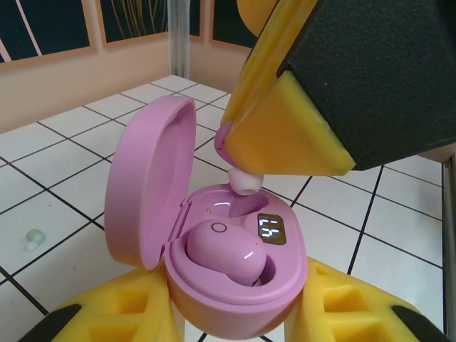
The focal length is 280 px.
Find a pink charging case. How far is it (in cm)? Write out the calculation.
Pixel: (231, 305)
Endpoints: (119, 142), (282, 320)
Size in pixels = sqrt((282 - 119)^2 + (320 - 142)^2) = 241 px
True size ≈ 5.6 cm
Distance = focal length * true size / size in pixels = 280 * 5.6 / 241 = 6.5 cm
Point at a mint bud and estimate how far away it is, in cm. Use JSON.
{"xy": [33, 238], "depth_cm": 32.1}
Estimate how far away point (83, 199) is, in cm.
38.9
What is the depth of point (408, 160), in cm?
54.8
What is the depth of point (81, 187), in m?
0.41
